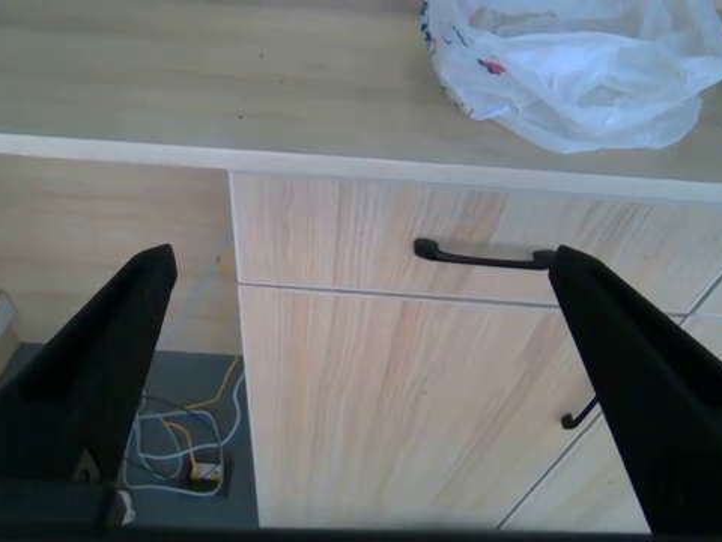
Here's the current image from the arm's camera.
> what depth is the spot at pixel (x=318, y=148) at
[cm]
~38 centimeters
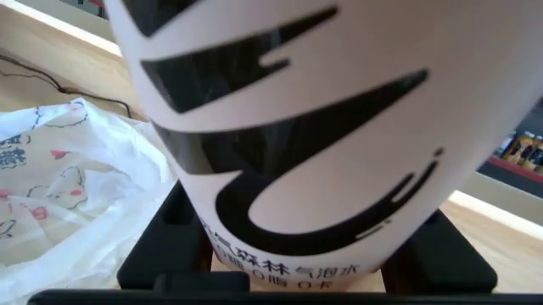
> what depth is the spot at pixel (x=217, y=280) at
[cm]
~6 centimeters
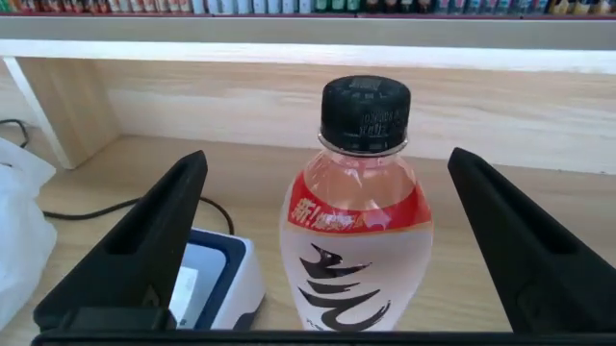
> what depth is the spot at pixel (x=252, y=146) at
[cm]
~48 centimeters
